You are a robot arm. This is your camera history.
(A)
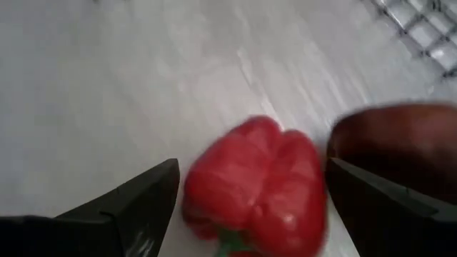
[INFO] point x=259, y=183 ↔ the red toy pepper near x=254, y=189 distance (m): 0.004
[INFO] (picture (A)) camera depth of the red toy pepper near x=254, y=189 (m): 0.100
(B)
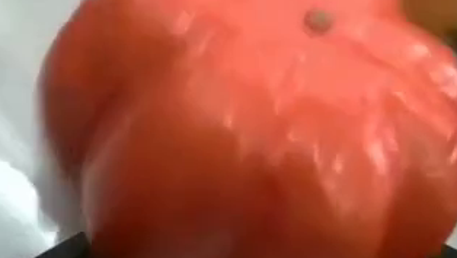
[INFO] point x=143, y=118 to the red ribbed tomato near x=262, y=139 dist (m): 0.019
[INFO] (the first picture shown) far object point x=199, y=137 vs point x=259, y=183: point x=199, y=137
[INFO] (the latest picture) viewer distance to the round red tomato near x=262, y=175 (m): 0.068
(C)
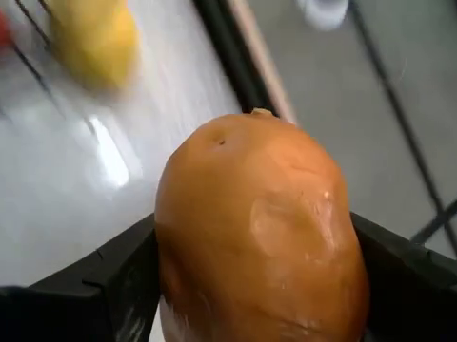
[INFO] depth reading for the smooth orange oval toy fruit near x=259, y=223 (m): 0.068
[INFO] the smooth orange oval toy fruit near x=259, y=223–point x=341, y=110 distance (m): 1.403
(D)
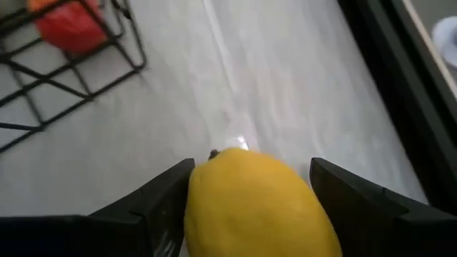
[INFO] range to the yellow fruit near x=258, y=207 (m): 0.079
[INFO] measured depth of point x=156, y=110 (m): 0.137
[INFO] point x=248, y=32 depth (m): 0.154
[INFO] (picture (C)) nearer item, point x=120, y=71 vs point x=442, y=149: point x=120, y=71
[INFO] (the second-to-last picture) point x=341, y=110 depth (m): 1.358
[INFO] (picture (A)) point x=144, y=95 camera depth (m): 0.171
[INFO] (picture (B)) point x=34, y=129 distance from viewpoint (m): 0.122
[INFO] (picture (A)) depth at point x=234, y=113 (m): 0.170
